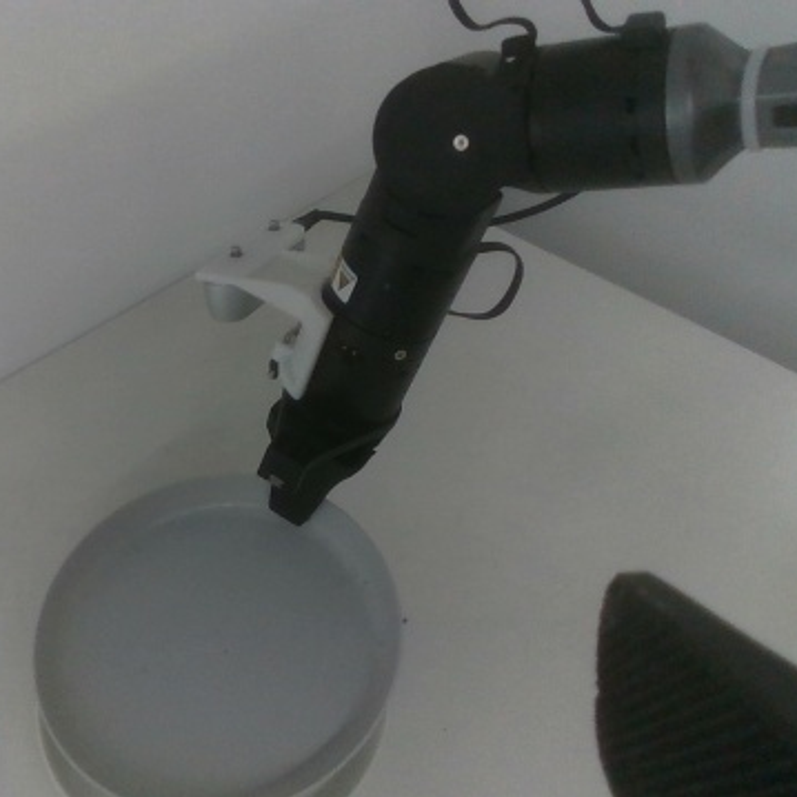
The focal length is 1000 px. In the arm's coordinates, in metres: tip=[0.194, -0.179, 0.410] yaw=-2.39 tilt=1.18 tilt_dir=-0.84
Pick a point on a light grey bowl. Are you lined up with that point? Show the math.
Light grey bowl: pixel (220, 629)
Where the gripper would land if lowered vertically: below the image
Offset right in the image ≈ -0.013 m
Offset up in the image ≈ 0.231 m
Image right, in the arm's axes = (cos(yaw), sin(yaw)) = (cos(-2.39), sin(-2.39)) = (-0.731, -0.683)
Image up, in the arm's axes = (-sin(yaw), cos(yaw)) = (0.683, -0.731)
Move = offset right · image right + offset up · image up = -0.013 · (-0.731, -0.683) + 0.231 · (0.683, -0.731) = (0.167, -0.160) m
Target = tip + move = (0.194, -0.179) + (0.167, -0.160) = (0.361, -0.339) m
Length of the move = √(0.167² + (-0.160)²) = 0.231 m
Lined up (within 0.02 m)? 0.231 ≥ 0.02, so no
